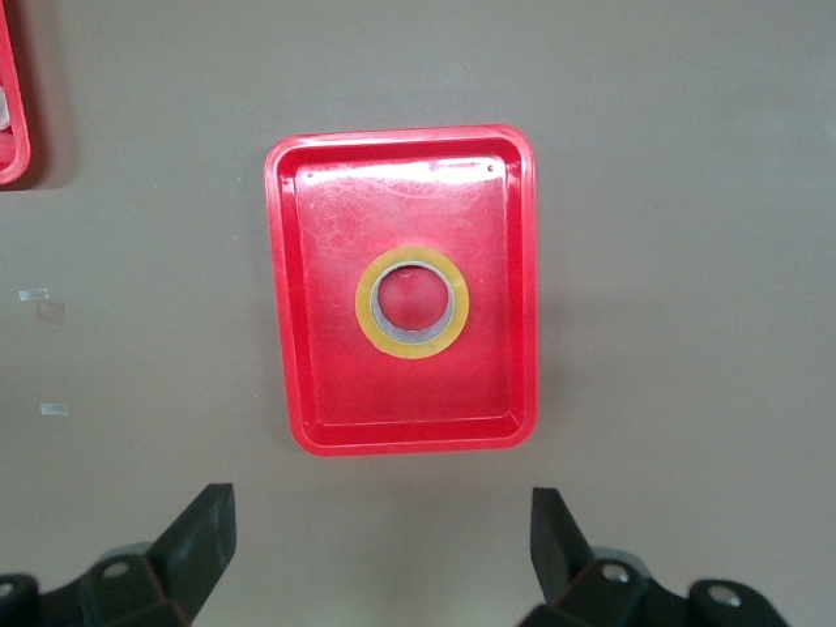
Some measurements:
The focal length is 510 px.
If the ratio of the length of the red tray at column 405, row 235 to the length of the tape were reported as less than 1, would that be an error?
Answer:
yes
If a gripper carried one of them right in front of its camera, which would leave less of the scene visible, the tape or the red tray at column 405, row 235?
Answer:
the red tray
